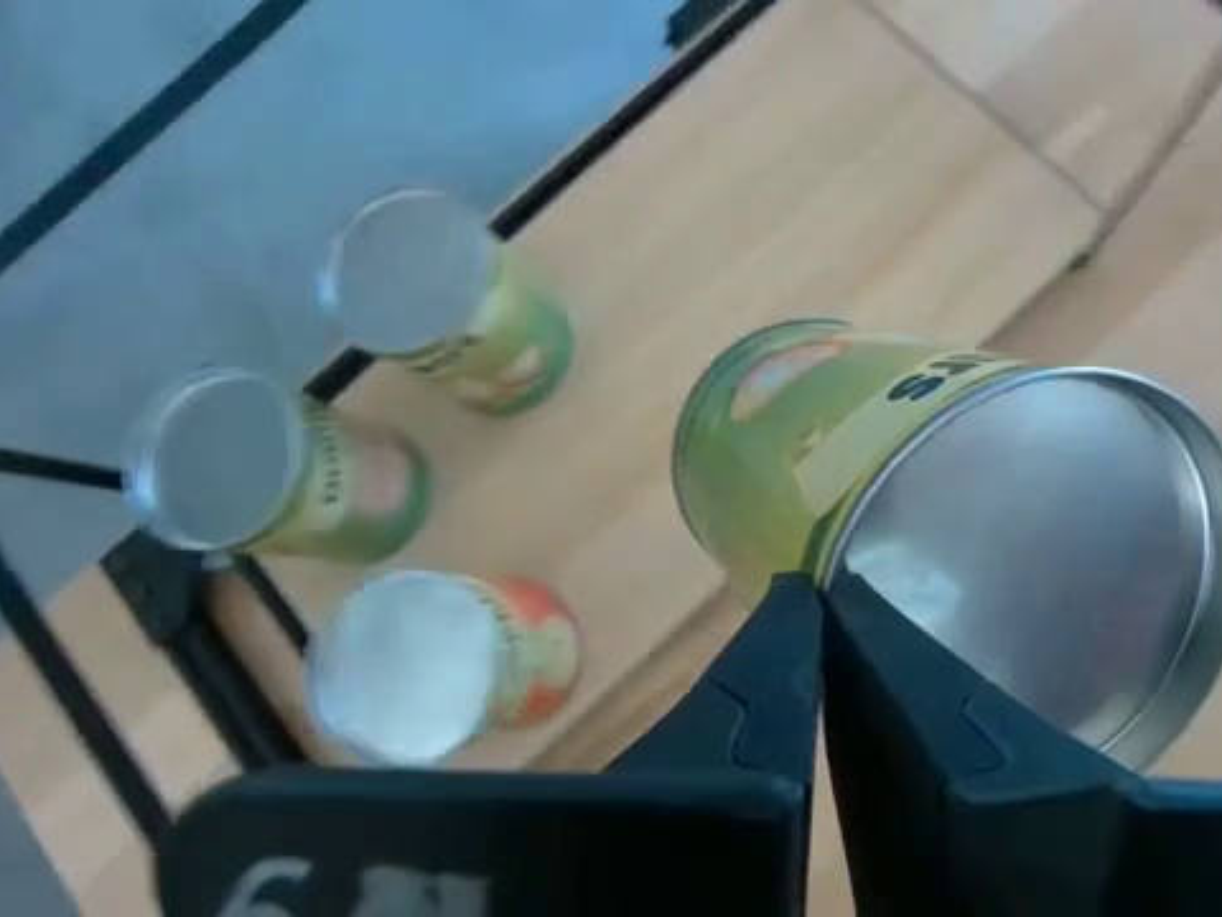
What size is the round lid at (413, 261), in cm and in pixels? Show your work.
Actual size ≈ 6.6 cm
Edges: (366, 350), (448, 197)
Size in the image = √((448 − 366)² + (350 − 197)²) = 174 px
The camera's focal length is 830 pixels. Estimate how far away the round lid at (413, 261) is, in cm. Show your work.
Distance = focal length × actual size / size in the image = 830 × 6.6 / 174 = 31.5 cm
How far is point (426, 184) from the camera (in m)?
1.430
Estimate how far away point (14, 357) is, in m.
1.490
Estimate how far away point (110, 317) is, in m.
1.476
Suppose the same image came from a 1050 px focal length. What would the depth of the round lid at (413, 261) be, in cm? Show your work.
Distance = focal length × actual size / size in the image = 1050 × 6.6 / 174 = 39.8 cm
